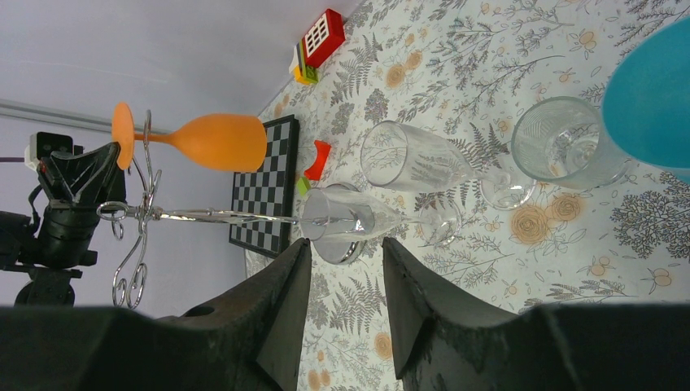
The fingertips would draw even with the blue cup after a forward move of 8.5 cm.
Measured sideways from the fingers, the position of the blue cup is 16.8 cm right.
